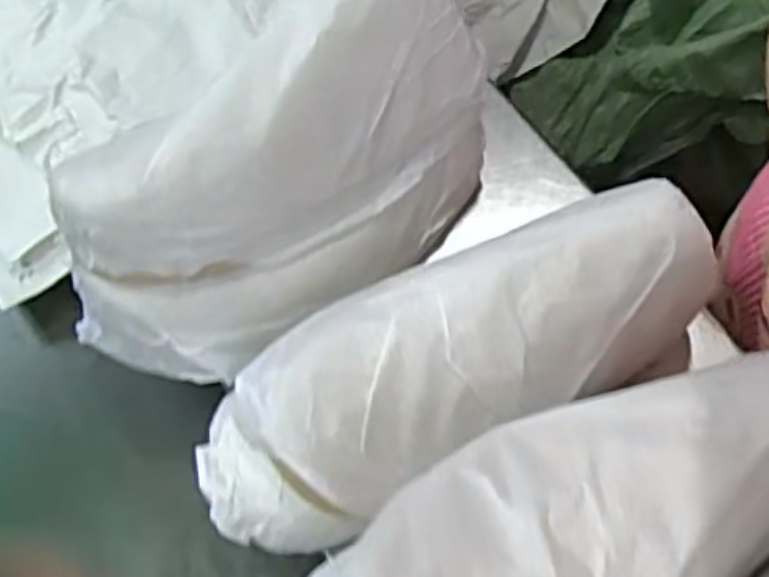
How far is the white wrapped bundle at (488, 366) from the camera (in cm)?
40.3
